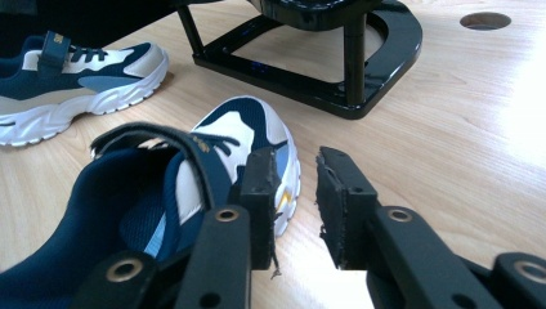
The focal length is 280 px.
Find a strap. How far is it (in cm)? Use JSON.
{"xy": [57, 43], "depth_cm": 30.3}
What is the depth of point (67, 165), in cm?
29.5
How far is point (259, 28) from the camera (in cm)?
42.3
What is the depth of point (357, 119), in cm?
25.5
